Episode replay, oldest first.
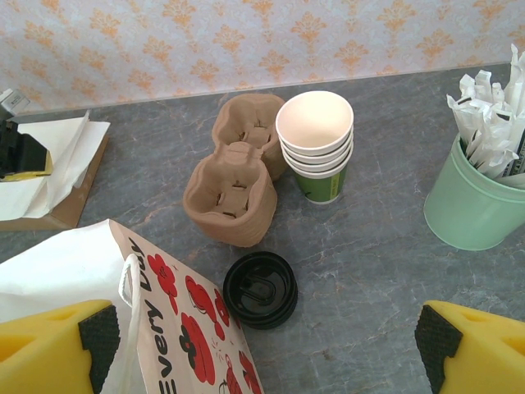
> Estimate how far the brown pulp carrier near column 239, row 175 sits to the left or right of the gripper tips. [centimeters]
Left by 3.7 centimeters.
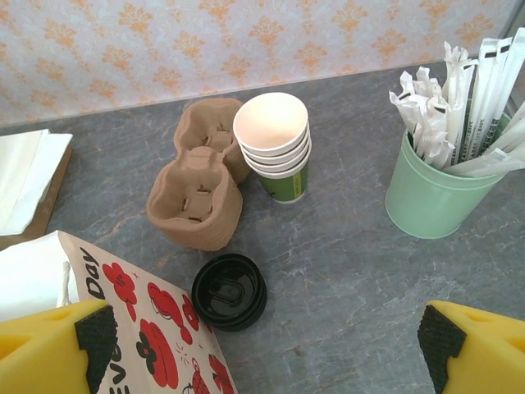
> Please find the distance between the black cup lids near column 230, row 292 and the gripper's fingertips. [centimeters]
Roughly 33.3 centimeters.
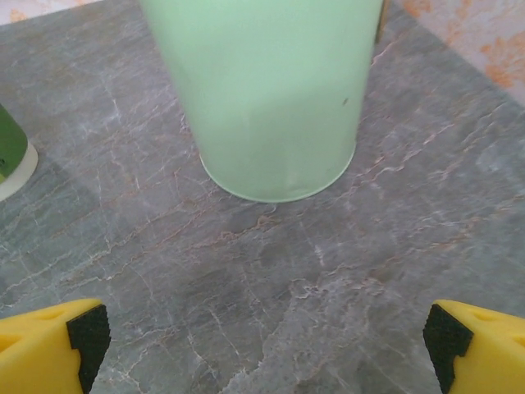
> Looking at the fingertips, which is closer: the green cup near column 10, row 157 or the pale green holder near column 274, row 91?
The pale green holder.
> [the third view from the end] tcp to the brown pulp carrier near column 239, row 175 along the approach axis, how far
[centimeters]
Roughly 33.7 centimeters.
